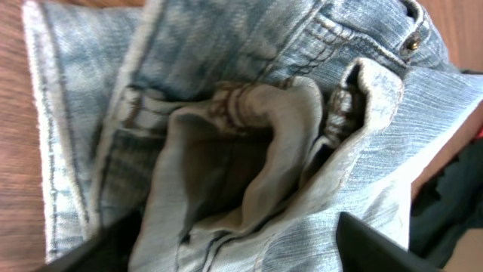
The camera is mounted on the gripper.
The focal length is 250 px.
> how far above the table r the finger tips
The drop is 36 mm.
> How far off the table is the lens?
The camera is at 91 mm.
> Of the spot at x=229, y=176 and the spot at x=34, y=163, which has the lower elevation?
It's the spot at x=34, y=163.
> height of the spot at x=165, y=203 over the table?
Its height is 17 mm.
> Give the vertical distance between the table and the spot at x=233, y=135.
Its height is 16 mm.
